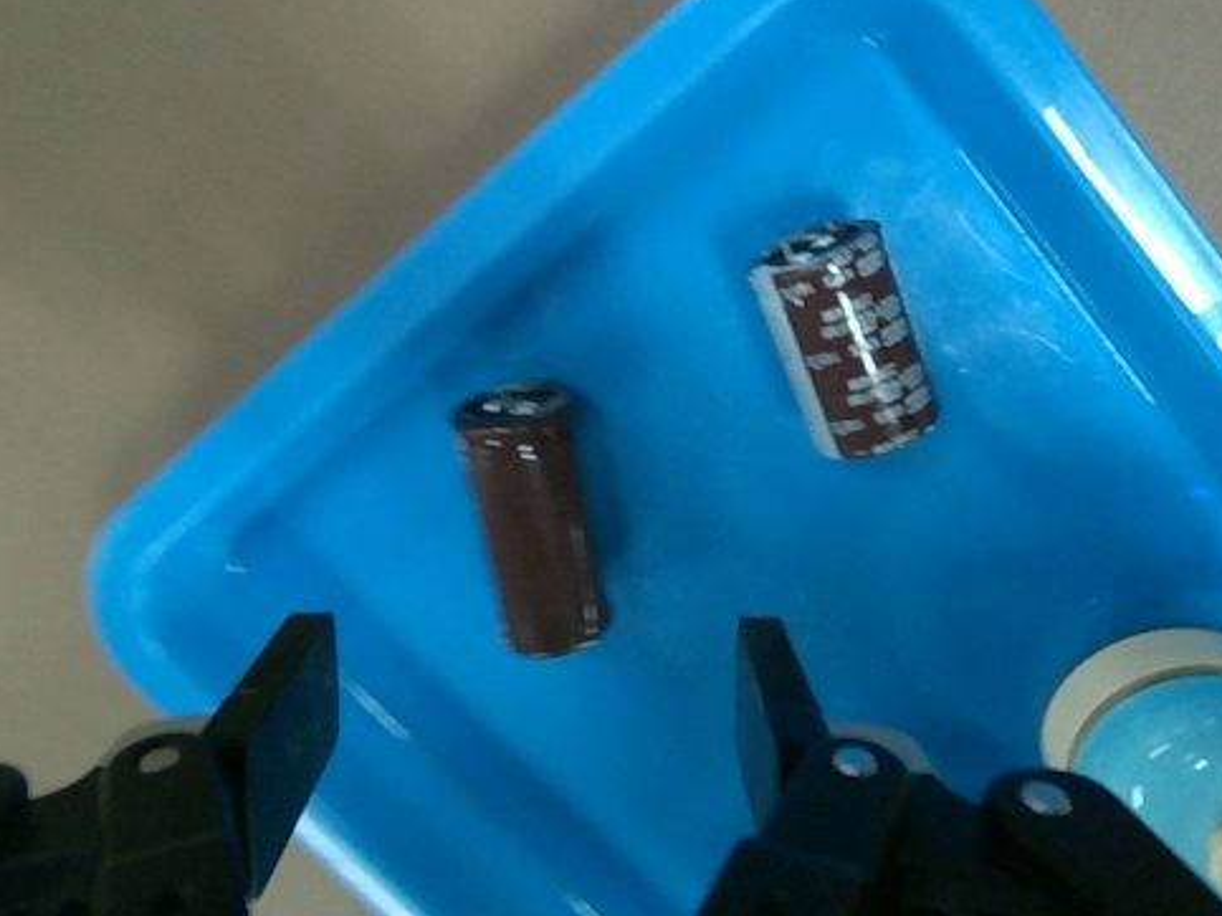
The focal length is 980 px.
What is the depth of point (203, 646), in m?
0.256
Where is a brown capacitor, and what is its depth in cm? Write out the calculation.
Pixel: (535, 517)
Opposite edges: (505, 392), (563, 654)
Apparent size = √((563 − 505)² + (654 − 392)²) = 268 px
Real size ≈ 6.4 cm
Distance from the camera = focal length × real size ÷ apparent size = 980 × 6.4 ÷ 268 = 23.4 cm
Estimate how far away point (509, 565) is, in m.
0.228
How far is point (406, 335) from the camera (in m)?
0.215
